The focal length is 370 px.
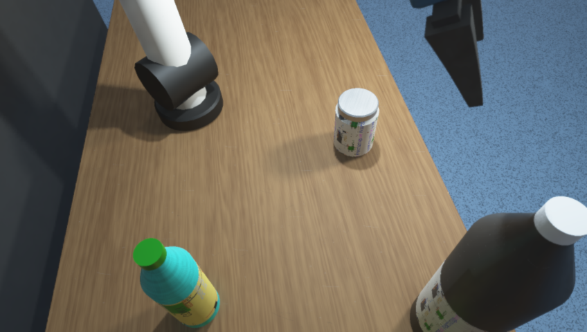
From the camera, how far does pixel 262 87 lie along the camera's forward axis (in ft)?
2.605

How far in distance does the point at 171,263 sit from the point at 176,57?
377 mm

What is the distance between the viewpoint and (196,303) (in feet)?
1.492

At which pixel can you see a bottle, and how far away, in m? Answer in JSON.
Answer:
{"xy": [504, 271], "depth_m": 0.290}

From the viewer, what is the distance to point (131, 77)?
835mm

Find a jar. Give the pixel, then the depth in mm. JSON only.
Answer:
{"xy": [356, 122], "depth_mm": 601}

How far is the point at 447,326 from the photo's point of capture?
1.307 ft

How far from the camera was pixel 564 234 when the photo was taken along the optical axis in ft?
0.814

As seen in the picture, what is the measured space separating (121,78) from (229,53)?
24.8cm

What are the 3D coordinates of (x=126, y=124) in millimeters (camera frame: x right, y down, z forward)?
(-338, -85, 752)

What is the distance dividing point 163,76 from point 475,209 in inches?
45.57

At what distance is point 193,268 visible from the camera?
1.392 ft

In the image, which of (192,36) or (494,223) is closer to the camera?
(494,223)

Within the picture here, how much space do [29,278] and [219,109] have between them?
1.612ft

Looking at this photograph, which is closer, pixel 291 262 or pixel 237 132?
pixel 291 262

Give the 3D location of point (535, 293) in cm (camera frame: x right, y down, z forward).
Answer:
(18.5, 9.8, 28.5)

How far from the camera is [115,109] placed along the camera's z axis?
77.7cm

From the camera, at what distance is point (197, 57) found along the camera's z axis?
66.1 cm

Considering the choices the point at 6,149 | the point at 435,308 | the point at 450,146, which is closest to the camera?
the point at 435,308
